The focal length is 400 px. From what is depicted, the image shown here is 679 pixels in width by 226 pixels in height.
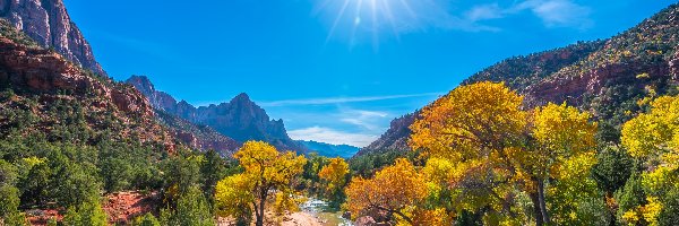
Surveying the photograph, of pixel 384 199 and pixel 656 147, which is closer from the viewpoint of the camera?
pixel 384 199

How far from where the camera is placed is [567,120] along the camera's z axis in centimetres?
1602

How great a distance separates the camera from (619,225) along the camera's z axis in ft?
84.8

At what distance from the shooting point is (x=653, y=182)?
81.5ft

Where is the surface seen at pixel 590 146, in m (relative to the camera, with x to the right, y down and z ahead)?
(10.20, 1.36, 16.34)

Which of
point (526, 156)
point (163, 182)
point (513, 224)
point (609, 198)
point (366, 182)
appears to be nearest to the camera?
point (526, 156)

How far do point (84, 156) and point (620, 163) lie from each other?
78.2 metres

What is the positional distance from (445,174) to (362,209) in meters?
5.06

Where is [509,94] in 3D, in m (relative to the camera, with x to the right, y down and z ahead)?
(7.02, -0.77, 16.56)

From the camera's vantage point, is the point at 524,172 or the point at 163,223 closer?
the point at 524,172

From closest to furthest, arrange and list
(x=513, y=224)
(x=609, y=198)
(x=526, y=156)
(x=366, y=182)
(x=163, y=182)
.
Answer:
(x=526, y=156) < (x=513, y=224) < (x=366, y=182) < (x=609, y=198) < (x=163, y=182)

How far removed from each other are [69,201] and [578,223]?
143 ft

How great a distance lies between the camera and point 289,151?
35375mm

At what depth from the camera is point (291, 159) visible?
35.4 meters

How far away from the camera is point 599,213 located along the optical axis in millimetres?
24359

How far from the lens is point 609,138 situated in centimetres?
6994

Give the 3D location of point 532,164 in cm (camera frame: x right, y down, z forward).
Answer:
(766, 204, 1595)

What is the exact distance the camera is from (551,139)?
624 inches

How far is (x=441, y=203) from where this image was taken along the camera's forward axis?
3897cm

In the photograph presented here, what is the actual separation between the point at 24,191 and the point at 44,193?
1.83m

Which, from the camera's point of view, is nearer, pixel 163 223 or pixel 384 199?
pixel 384 199

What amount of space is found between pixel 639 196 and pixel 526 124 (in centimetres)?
1618

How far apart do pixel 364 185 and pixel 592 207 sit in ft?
46.3
